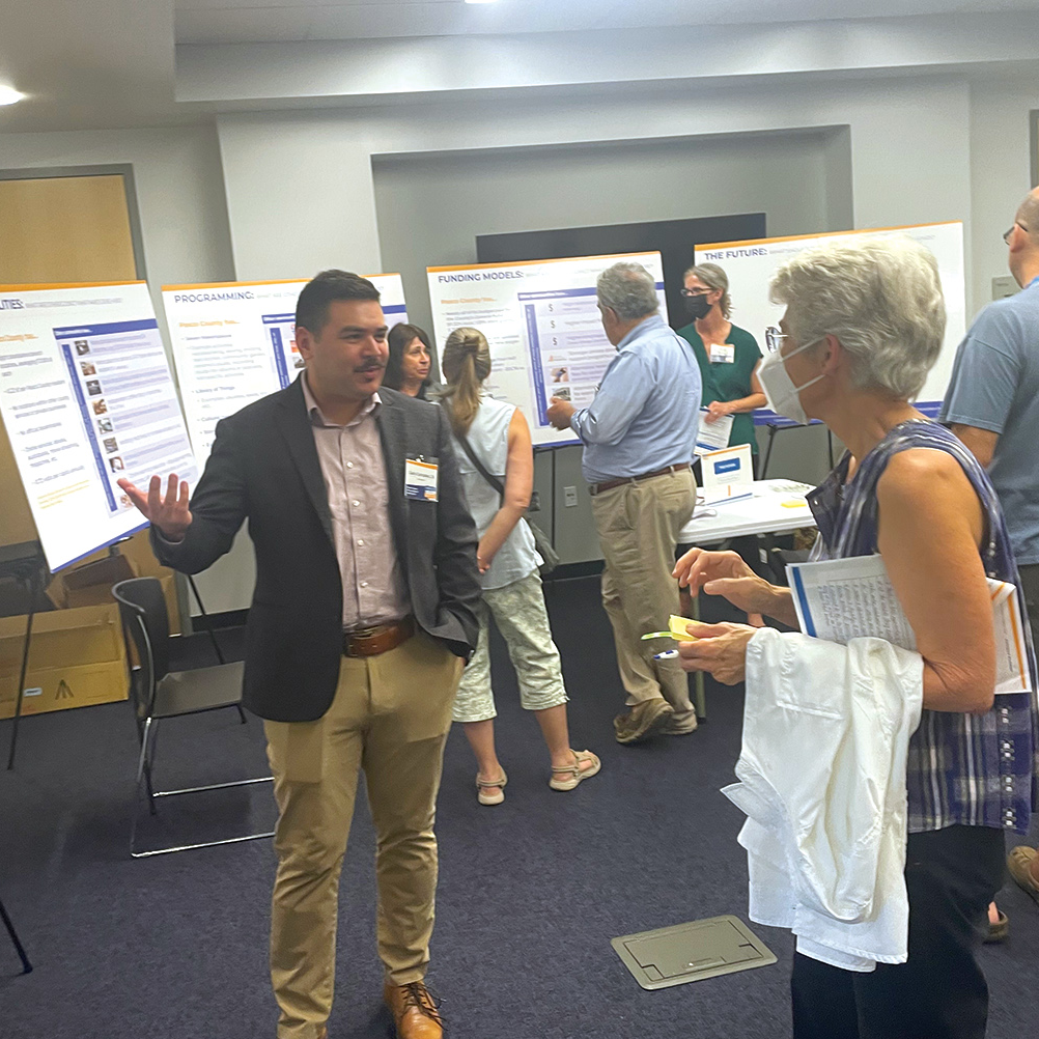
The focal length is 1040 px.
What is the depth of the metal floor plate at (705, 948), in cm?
240.8
